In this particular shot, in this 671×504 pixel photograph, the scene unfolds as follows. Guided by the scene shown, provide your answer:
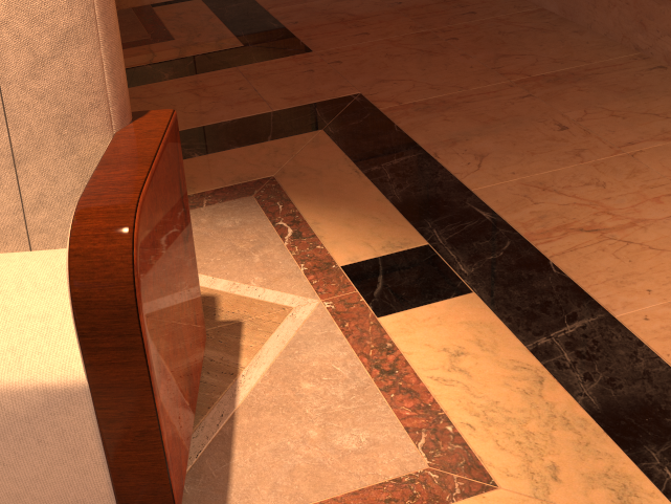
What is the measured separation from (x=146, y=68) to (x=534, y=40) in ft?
5.06

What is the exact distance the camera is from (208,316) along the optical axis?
2.19 m

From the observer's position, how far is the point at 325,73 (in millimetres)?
3480

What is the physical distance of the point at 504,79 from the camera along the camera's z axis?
3.31 metres

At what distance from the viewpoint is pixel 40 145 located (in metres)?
1.68

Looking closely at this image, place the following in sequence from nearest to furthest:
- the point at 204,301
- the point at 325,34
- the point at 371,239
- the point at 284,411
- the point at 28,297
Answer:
the point at 28,297
the point at 284,411
the point at 204,301
the point at 371,239
the point at 325,34

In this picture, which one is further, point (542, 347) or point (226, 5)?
point (226, 5)

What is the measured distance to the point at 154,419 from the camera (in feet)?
4.90

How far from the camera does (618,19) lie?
3.52 meters

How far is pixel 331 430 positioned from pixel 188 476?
0.29m

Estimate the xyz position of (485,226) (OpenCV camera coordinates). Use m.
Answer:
(0.39, -0.07, 2.46)

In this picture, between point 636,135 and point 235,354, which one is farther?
point 636,135

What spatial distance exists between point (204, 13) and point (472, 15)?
1.24 meters

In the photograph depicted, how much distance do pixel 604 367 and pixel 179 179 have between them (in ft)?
3.10

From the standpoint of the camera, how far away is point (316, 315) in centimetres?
217

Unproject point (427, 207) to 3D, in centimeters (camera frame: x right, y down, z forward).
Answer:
(25, -12, 256)

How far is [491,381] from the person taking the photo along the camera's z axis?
1.94 meters

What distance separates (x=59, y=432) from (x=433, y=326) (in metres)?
0.91

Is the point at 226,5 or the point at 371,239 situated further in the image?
the point at 226,5

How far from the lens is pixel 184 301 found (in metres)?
1.78

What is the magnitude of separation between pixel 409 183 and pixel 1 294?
4.51 feet

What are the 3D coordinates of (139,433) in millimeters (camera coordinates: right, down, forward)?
(-317, 292, 1505)

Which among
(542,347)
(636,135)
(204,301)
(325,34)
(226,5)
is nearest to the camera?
(542,347)
